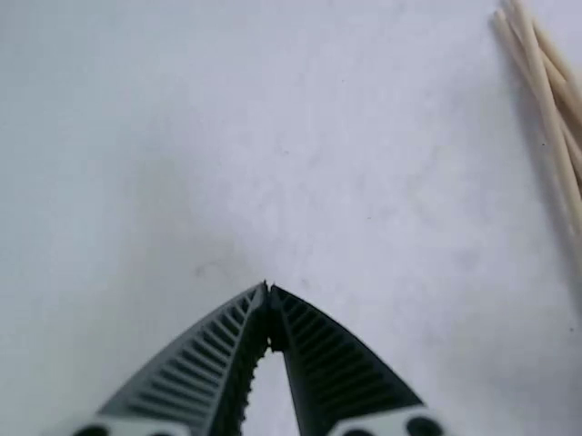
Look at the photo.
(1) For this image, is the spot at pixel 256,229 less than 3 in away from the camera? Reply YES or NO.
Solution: NO.
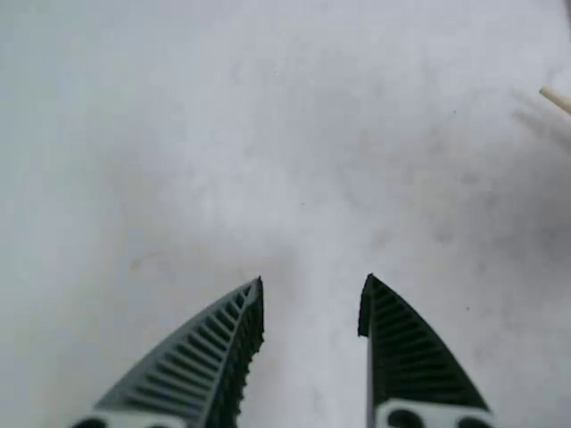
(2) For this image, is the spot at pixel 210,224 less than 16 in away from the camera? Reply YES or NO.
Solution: YES.
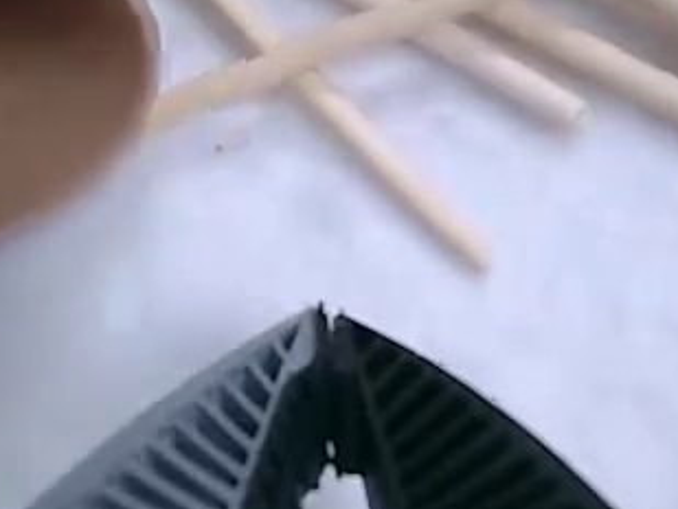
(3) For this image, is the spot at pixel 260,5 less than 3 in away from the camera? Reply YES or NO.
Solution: NO.
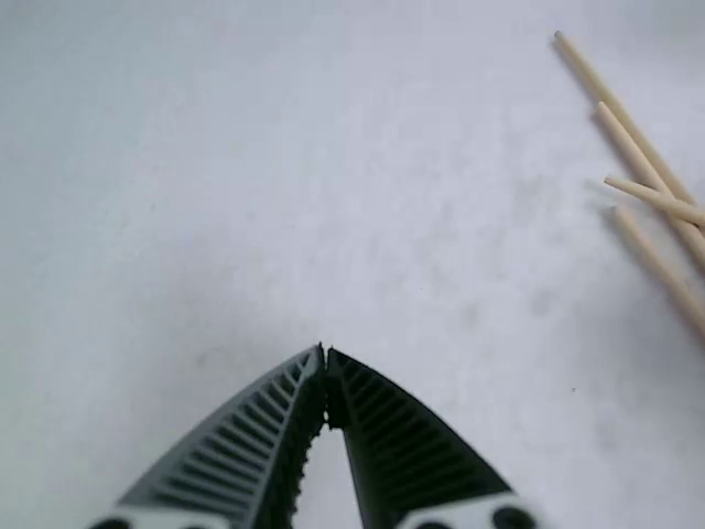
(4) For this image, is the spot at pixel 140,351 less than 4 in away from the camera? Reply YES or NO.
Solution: NO.
